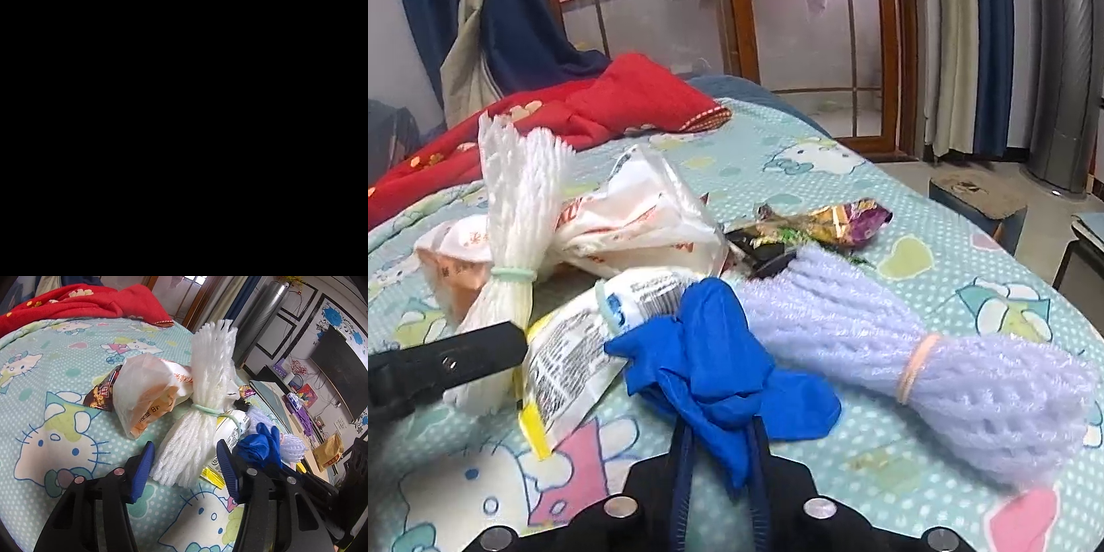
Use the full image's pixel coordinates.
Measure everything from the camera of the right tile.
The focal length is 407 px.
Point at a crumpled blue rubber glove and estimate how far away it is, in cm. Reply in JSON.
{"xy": [714, 351], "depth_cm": 12.8}
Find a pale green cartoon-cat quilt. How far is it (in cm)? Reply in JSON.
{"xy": [954, 267], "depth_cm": 20.1}
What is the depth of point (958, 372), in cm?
11.7
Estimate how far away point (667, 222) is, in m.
0.19
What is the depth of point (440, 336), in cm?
22.3
